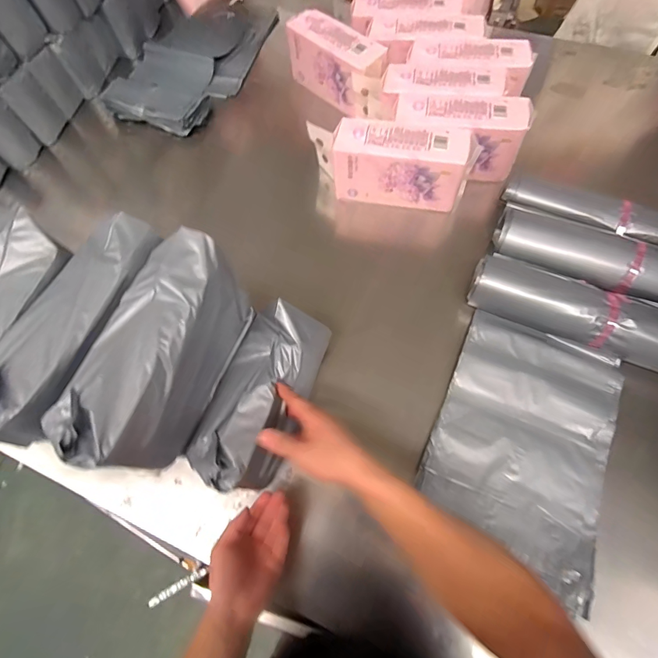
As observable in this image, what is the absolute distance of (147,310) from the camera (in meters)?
0.423

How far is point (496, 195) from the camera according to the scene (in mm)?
813

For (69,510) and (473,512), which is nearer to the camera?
(473,512)

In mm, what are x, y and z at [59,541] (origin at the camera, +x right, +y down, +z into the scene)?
(-1049, 827, 1473)

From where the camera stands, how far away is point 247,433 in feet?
1.609

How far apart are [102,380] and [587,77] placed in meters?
1.327

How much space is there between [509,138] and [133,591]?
1963mm

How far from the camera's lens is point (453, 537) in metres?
0.388

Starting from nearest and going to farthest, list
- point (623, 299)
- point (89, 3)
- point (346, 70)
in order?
point (623, 299) < point (346, 70) < point (89, 3)

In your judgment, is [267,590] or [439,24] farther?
[439,24]

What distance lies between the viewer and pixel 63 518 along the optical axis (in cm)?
148.3

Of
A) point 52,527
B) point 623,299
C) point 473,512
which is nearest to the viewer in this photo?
point 473,512

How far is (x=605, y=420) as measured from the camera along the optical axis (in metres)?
0.587

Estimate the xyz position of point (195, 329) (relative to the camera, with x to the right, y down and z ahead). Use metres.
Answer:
(-0.153, 0.000, 0.435)

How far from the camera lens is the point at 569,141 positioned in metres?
1.186

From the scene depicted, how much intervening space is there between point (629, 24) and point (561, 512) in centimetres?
119.2

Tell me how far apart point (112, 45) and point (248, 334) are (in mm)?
1001

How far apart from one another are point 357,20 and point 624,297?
0.813m

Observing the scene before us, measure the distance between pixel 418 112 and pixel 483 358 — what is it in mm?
479

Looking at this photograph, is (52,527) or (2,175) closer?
(2,175)

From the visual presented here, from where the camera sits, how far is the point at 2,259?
458 millimetres

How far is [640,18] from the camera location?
941mm

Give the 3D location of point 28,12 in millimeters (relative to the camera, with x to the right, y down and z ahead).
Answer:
(-659, -694, 831)
